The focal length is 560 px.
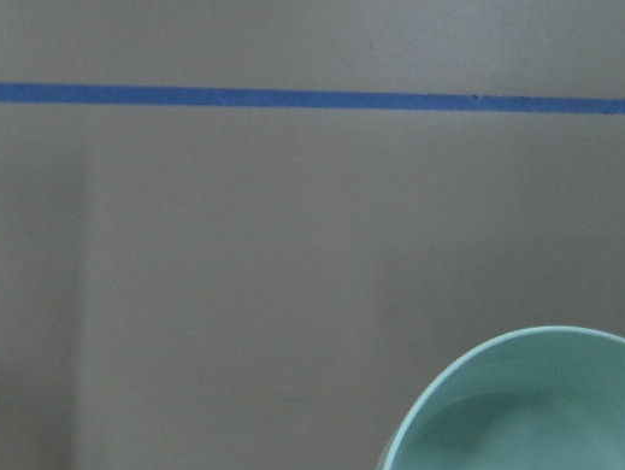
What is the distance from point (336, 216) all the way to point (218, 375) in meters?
0.10

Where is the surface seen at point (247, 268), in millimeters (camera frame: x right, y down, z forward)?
(-33, 17, 284)

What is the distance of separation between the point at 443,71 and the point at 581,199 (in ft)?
0.36

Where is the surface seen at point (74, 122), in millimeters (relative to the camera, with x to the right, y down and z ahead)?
(-120, -57, 287)

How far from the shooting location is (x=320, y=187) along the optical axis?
0.987 feet

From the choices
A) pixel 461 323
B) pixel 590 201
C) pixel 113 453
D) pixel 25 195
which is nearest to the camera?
pixel 113 453

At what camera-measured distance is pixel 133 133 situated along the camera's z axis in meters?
0.29

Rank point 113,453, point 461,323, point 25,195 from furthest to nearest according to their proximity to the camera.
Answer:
point 461,323, point 25,195, point 113,453

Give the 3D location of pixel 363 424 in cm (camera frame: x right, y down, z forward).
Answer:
(2.5, 9.4, 27.5)

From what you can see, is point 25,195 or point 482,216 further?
point 482,216

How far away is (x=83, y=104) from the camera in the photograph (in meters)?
0.29

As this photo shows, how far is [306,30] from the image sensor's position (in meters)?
0.32

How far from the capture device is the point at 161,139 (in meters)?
0.29

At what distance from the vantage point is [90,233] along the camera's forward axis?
27.6cm

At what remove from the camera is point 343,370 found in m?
0.28

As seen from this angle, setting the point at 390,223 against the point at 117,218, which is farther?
the point at 390,223

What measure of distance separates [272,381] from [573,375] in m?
0.14

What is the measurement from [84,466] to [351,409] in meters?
0.12

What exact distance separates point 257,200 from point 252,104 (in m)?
0.05

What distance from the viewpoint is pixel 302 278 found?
0.944 feet

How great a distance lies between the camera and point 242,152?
29.8 centimetres

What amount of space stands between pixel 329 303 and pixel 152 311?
8.7cm

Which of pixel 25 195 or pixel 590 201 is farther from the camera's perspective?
pixel 590 201
